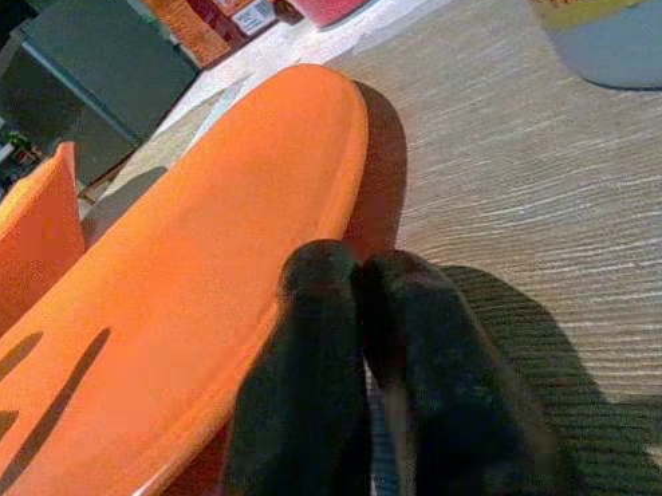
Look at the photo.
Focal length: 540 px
[request] how far away is the spot at (109, 264) from the spot at (154, 192)
Give it in centimetres.
[reply] 5.3 centimeters
[request] I want to know how far the spot at (626, 405) is from the camera. Give it in centimetres.
[reply] 7.4 centimeters
[request] Tell me the distance from the viewpoint to the spot at (154, 192). Give it in centimetres.
[reply] 31.8 centimeters
[request] What's the distance between the spot at (52, 354) and the spot at (625, 298), in centimetres?
[reply] 24.0 centimeters
[request] Of the spot at (467, 10) and the spot at (625, 298), which has the smaller depth?
[reply] The spot at (625, 298)
[request] Estimate the distance between the camera and the spot at (52, 354). Give it in centimetres.
[reply] 24.5 centimeters
